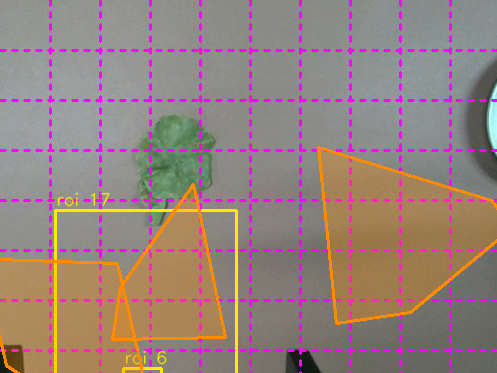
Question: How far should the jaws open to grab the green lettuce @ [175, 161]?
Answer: around 11.9 cm

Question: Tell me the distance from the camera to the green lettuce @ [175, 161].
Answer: around 60.1 cm

